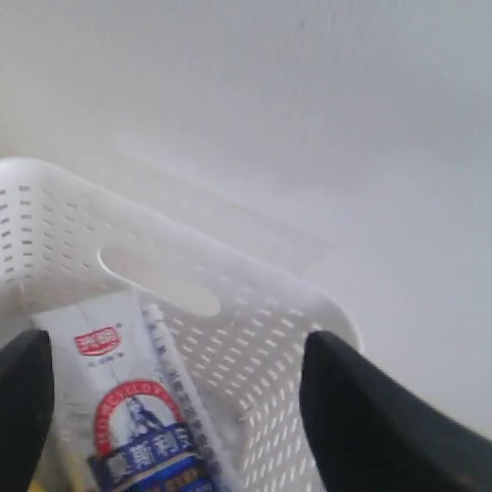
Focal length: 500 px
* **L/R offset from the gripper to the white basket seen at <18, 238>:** left 6.4 cm
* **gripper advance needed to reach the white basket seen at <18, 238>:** 9.2 cm
